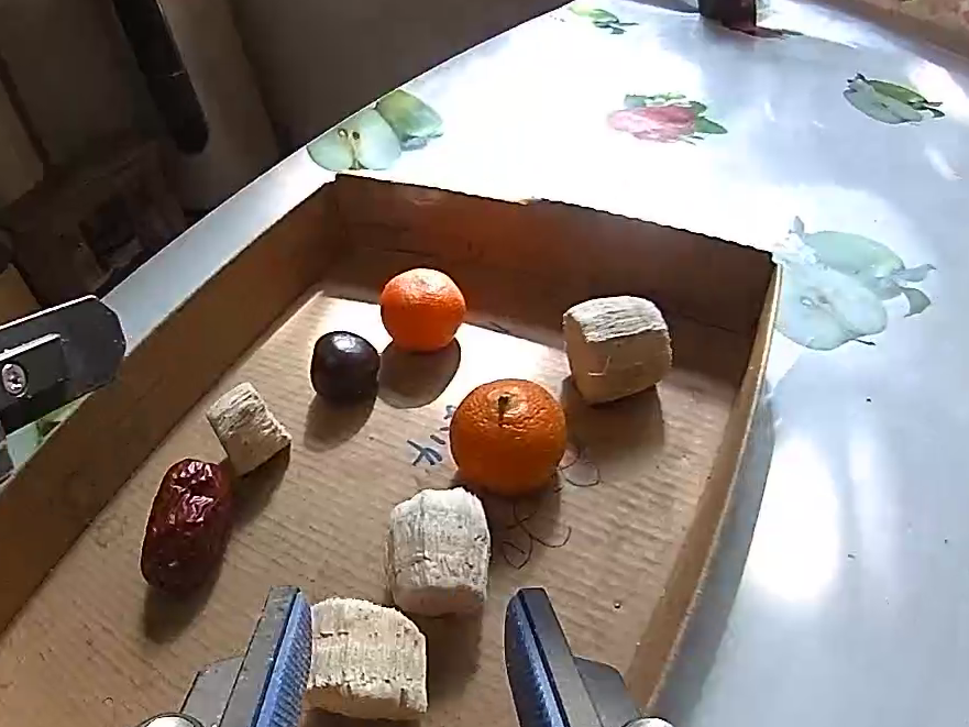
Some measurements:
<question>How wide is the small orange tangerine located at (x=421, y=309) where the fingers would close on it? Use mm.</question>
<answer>31</answer>
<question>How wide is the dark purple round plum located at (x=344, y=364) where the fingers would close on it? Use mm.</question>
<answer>25</answer>
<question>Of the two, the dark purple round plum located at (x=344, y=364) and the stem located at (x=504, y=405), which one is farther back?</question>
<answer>dark purple round plum</answer>
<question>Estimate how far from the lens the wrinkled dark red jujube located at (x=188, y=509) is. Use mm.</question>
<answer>200</answer>
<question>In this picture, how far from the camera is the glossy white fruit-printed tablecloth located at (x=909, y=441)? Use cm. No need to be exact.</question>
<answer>18</answer>
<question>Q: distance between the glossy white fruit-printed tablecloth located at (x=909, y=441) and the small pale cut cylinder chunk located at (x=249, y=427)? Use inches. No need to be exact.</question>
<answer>9</answer>
